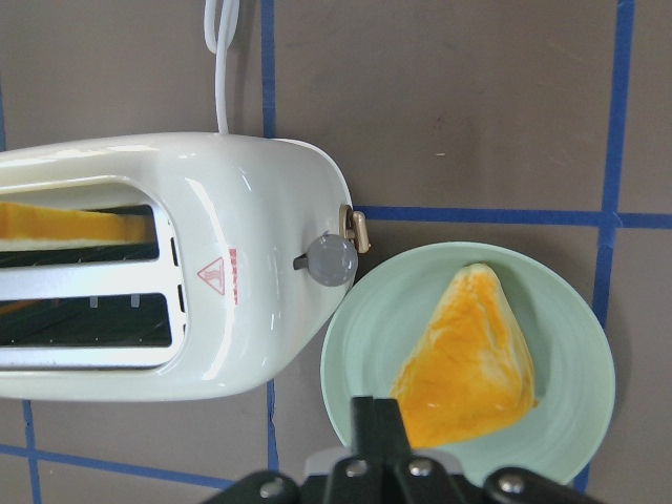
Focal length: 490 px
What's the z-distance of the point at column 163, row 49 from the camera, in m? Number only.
0.374

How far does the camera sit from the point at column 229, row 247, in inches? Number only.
8.3

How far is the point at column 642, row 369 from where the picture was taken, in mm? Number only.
335

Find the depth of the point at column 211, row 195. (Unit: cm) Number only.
21.0

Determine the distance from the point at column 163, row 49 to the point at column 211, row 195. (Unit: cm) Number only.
22.4

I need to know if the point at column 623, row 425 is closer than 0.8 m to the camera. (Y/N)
Y.

